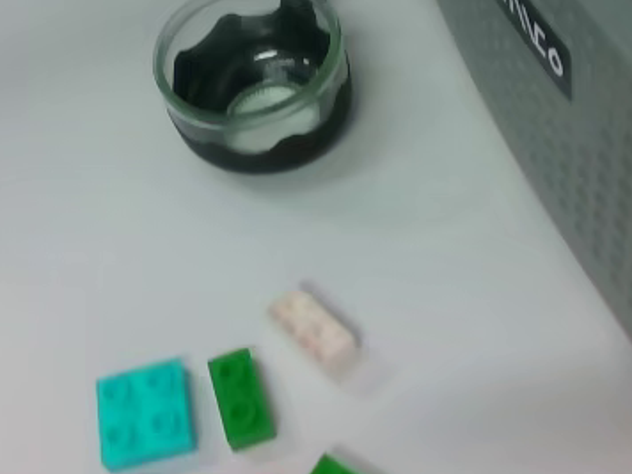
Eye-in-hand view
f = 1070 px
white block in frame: Yep
